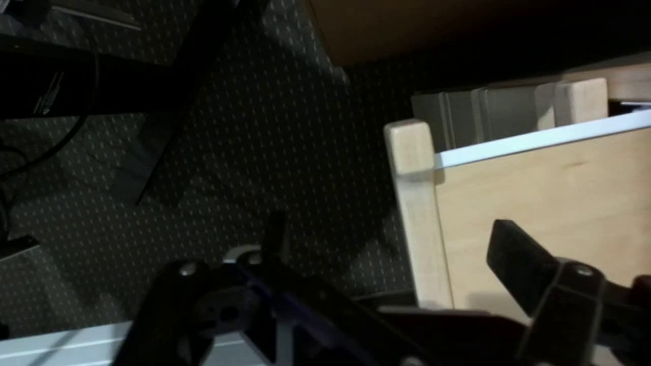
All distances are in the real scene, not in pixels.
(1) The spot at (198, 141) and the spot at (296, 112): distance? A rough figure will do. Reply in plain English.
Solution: Straight-line distance, the spot at (198, 141) to the spot at (296, 112): 10 inches.
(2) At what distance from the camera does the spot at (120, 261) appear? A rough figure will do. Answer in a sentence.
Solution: The picture puts the spot at (120, 261) at a depth of 40 inches.
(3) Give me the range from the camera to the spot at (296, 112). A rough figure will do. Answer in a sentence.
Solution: The spot at (296, 112) has a depth from the camera of 35 inches.
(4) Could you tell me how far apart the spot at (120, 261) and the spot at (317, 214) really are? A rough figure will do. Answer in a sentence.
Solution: The straight-line distance between the spot at (120, 261) and the spot at (317, 214) is 22 inches.
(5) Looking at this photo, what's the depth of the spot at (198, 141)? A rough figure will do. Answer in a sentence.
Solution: From the viewpoint of this photo, the spot at (198, 141) is 37 inches away.
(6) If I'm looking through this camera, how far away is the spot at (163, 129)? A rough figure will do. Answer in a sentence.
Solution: The estimated depth of the spot at (163, 129) from the camera is 35 inches.
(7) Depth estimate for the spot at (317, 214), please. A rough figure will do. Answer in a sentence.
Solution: The spot at (317, 214) lies at roughly 38 inches from the camera.
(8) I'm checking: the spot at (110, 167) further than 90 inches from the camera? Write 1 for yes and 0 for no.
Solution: 0
